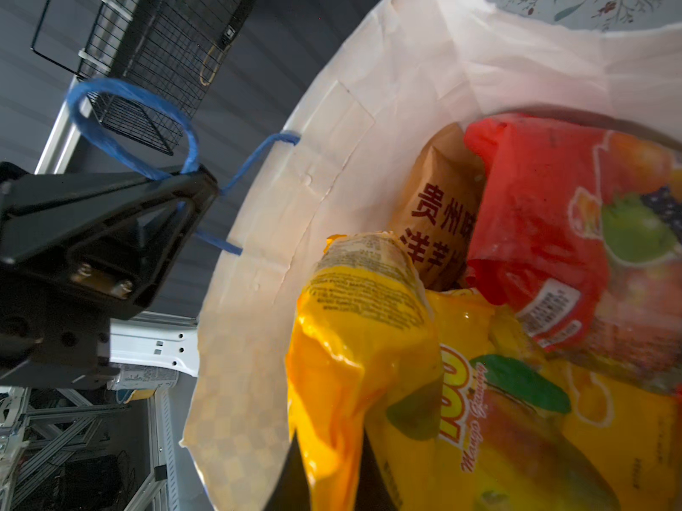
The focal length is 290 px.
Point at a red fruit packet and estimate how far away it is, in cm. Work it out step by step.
Pixel: (612, 247)
Edges: (578, 364), (660, 145)
Span in pixels = sqrt((660 - 578)**2 + (364 - 145)**2) = 234 px
True span ~ 11.5 cm
Depth = focal length * true span / span in pixels = 290 * 11.5 / 234 = 14.3 cm
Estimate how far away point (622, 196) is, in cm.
14.3
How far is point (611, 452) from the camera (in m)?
0.161
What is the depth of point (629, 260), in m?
0.133
